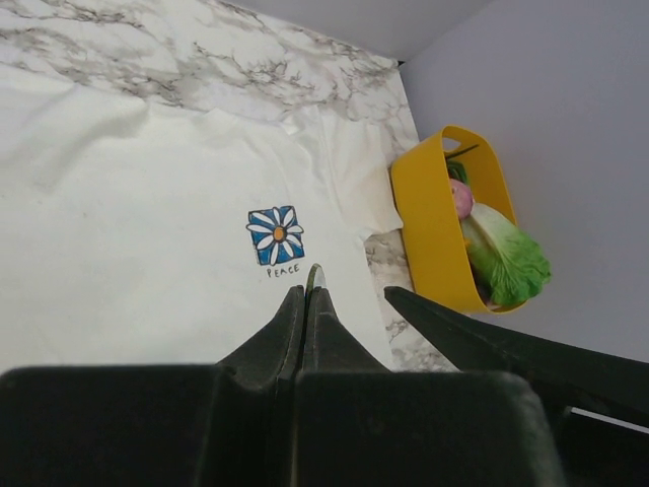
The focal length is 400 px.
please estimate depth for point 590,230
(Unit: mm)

The camera is 665mm from point 590,230.

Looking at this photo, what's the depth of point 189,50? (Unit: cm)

Point 189,50 sits about 48.6cm away.

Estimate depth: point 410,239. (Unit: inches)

Roughly 25.9in from the viewpoint.

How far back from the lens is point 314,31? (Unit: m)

I'd estimate 0.663m.

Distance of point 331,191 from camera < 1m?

yes

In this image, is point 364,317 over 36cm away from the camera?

yes

